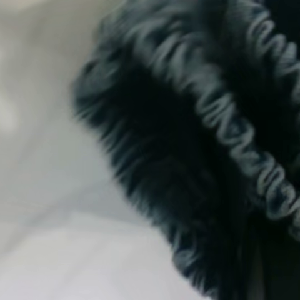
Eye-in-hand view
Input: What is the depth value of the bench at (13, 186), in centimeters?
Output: Roughly 19.7 centimeters
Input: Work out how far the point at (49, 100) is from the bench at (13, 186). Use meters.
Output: Roughly 0.048 meters
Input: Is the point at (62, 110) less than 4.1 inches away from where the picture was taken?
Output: No
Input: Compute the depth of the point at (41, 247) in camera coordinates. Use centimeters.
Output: Roughly 21.2 centimeters
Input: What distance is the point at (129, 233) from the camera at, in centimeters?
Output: Roughly 24.7 centimeters
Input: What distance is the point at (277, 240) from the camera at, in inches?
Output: Roughly 4.2 inches
